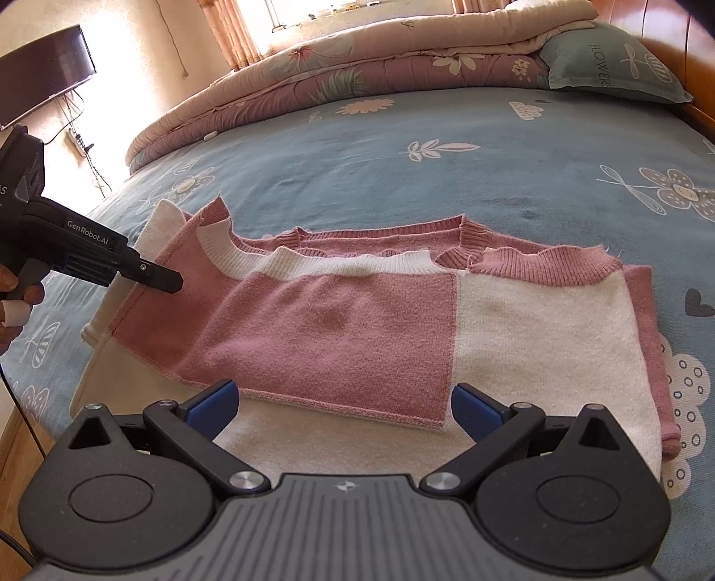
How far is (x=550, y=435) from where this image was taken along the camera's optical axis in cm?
7.7

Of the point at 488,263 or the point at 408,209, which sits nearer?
the point at 488,263

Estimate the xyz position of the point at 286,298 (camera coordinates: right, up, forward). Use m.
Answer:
(-0.050, 0.008, 0.279)

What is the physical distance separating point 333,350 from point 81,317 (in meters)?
0.49

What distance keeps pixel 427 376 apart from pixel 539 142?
452mm

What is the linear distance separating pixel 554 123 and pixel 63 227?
0.70 m

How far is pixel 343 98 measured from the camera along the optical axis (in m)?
0.86

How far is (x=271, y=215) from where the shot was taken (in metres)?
0.45

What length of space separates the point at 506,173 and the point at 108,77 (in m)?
2.32

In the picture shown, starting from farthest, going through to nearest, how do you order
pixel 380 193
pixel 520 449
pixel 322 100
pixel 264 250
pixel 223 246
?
pixel 322 100, pixel 380 193, pixel 264 250, pixel 223 246, pixel 520 449

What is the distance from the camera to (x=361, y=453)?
0.604 feet

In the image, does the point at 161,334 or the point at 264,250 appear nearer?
the point at 161,334

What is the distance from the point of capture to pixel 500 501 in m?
0.05

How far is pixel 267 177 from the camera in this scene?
1.788 ft

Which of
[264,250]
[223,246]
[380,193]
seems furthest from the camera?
[380,193]

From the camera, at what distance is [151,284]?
0.23 metres

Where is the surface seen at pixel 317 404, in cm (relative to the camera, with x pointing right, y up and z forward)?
(-1.8, -6.2, 20.6)

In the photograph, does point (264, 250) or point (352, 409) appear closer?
point (352, 409)

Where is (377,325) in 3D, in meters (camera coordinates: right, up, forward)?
(0.022, -0.013, 0.235)

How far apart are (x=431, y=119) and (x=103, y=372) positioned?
2.172 feet

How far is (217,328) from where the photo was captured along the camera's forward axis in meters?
0.28

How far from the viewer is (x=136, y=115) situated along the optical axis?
1611mm

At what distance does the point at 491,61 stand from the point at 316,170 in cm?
64.4
